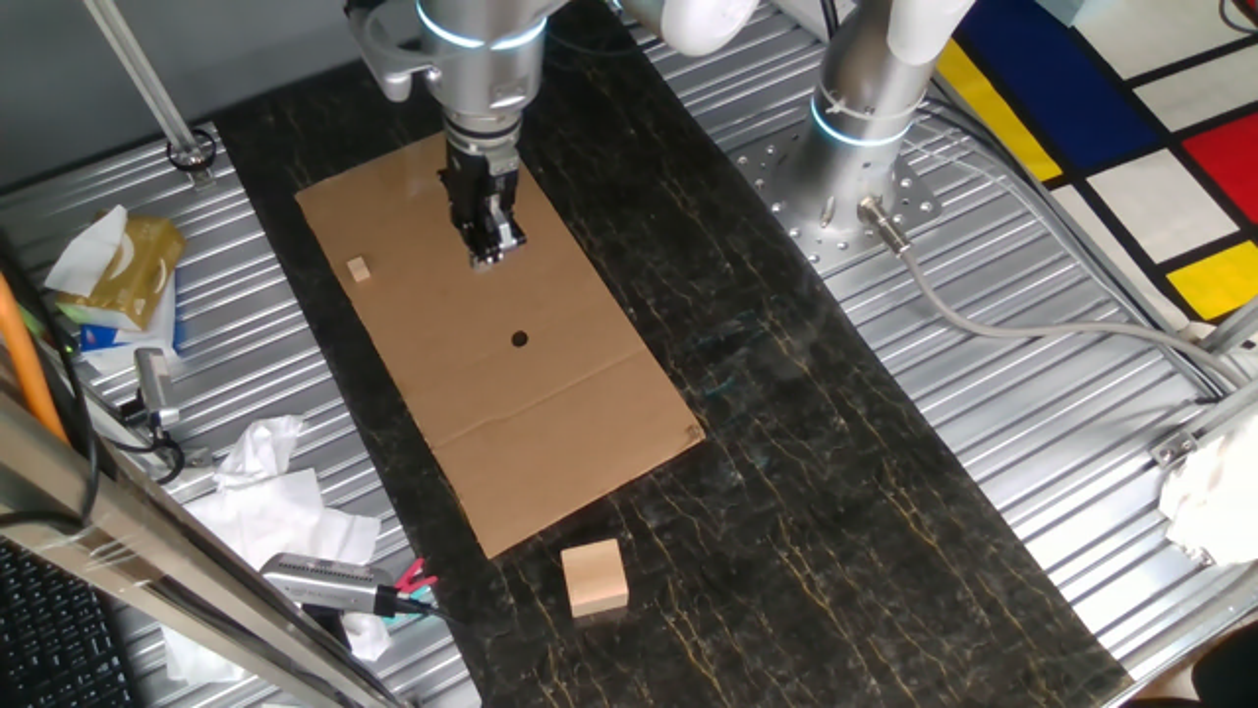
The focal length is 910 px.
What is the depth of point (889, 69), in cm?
97.3
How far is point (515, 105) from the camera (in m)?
0.746
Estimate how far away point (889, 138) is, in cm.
107.4
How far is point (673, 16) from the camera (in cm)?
65.1
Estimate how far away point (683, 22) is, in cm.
65.1
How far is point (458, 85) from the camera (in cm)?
71.8
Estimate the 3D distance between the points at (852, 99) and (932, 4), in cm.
15.9
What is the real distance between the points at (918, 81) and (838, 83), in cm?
8.7
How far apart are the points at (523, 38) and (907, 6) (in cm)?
40.7
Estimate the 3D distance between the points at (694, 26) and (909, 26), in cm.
35.4
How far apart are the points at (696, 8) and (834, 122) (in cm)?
47.1
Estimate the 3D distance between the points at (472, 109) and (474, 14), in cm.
9.1
